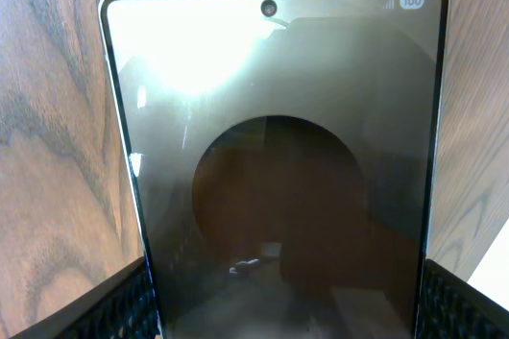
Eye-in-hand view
* **sideways and up-down fingertip shift to the phone at x=277, y=84 (centimeters):** 0 left / 6 up
